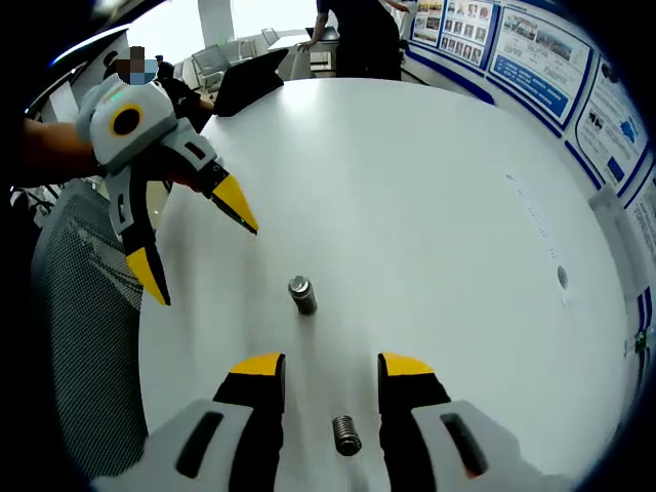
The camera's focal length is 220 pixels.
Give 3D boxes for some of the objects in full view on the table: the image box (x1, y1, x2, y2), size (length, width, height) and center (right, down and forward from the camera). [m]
- metal screw: [288, 276, 317, 316], [0.016, 0.013, 0.057], [-0.017, 0.041, 0.159] m

